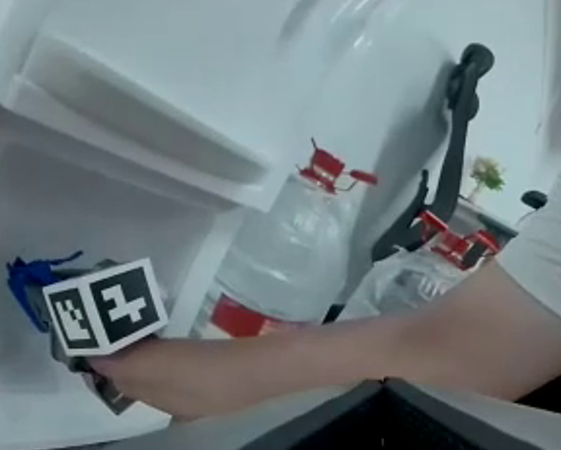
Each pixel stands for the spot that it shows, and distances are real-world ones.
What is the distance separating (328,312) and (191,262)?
0.31 metres

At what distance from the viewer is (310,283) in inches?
18.63

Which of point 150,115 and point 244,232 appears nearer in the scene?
point 150,115

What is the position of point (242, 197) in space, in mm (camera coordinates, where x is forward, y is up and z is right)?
(323, 29, -40)

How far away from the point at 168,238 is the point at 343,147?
0.56 m

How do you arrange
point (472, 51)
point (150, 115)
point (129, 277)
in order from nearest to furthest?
point (150, 115), point (129, 277), point (472, 51)

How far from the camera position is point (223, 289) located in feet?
1.51

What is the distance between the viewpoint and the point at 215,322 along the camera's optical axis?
466mm

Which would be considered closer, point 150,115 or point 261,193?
point 150,115

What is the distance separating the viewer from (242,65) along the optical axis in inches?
10.90

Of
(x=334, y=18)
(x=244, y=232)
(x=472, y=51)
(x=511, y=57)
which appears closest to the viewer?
(x=334, y=18)

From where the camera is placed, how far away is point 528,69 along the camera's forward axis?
1.35m

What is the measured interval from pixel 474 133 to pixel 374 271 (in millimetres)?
1208

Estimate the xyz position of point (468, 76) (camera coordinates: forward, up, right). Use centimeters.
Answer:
(72.0, 47.6, 54.8)

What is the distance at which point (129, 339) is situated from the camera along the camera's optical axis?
0.24 meters

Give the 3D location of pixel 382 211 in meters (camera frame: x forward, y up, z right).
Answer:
(1.011, 0.050, 0.362)

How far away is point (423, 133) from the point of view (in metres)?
0.97

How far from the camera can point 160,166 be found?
0.25 meters

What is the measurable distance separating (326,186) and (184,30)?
33.7cm

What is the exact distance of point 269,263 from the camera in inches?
17.68

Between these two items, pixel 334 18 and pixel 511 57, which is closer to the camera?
pixel 334 18

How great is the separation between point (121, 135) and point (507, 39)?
1729 millimetres

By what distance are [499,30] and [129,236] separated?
64.15 inches
